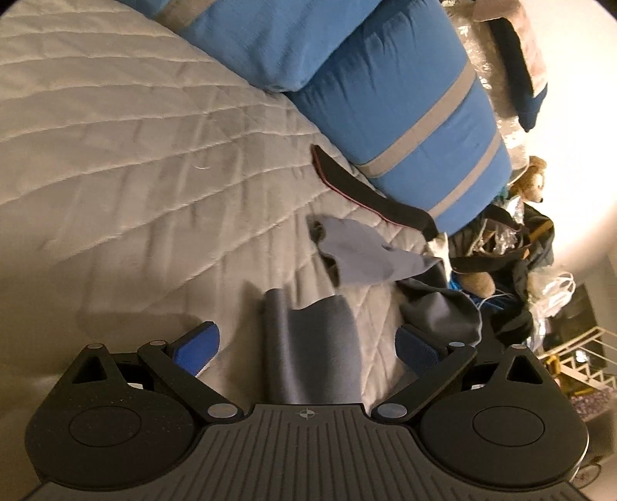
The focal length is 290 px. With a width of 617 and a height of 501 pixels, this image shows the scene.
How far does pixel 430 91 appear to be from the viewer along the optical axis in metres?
0.380

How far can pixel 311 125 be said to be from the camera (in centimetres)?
38.0

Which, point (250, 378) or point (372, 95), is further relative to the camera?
point (372, 95)

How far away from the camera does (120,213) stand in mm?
134

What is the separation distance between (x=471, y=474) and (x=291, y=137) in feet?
1.145

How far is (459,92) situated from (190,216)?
0.496 metres

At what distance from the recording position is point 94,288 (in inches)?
4.26

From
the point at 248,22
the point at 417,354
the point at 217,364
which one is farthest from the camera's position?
the point at 248,22

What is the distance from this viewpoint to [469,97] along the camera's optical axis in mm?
410

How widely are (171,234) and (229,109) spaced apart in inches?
6.53

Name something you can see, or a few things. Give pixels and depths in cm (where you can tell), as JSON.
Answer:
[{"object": "grey-blue garment", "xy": [320, 347]}, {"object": "teddy bear", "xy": [532, 177], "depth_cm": 82.2}, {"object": "quilted bedspread", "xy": [116, 174], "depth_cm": 13.9}]

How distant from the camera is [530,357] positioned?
0.232 ft

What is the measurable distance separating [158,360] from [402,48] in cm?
45.8

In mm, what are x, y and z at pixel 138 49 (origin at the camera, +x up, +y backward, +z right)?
(201, -183, -159)

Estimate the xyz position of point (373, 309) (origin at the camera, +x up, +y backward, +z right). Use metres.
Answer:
(-0.058, -0.328, 0.080)

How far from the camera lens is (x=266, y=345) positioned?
0.171m

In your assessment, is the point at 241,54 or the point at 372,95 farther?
the point at 372,95

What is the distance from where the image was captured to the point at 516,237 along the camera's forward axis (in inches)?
27.61
